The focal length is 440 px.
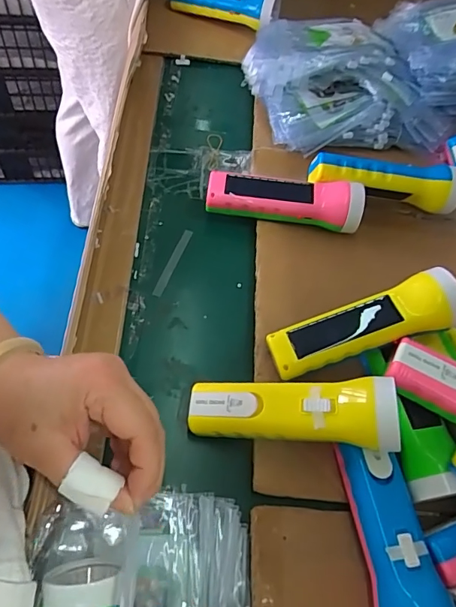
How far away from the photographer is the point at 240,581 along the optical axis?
33.6 cm

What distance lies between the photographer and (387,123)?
1.733 feet

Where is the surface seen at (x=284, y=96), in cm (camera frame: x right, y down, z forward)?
(6.7, -24.7, 52.4)

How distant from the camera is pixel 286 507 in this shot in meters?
0.362

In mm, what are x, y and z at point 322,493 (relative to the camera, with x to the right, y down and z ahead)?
(75, 151, 363)

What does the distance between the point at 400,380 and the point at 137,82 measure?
20.44 inches

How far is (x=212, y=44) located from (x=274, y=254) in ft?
1.254

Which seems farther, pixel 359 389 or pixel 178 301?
pixel 178 301

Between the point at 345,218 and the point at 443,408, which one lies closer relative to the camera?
the point at 443,408

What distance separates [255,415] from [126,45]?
22.85 inches

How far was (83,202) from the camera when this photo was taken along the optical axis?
1.128 meters

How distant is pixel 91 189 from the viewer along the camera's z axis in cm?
107.9

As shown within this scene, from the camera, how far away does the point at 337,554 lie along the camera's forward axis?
13.55 inches

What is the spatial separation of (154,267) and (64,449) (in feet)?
0.805

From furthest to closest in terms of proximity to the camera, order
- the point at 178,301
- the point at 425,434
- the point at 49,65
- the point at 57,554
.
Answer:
the point at 49,65 > the point at 178,301 > the point at 425,434 > the point at 57,554

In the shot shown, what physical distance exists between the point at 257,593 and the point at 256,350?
0.616 ft

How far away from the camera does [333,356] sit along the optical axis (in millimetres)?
373

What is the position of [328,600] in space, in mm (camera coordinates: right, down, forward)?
(72, 215, 332)

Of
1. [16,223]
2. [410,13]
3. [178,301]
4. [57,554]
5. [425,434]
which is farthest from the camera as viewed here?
[16,223]

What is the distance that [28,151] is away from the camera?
1.224m

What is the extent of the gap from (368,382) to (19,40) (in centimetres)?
105.3

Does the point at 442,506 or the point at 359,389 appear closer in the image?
the point at 359,389

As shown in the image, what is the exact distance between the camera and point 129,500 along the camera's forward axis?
246 mm
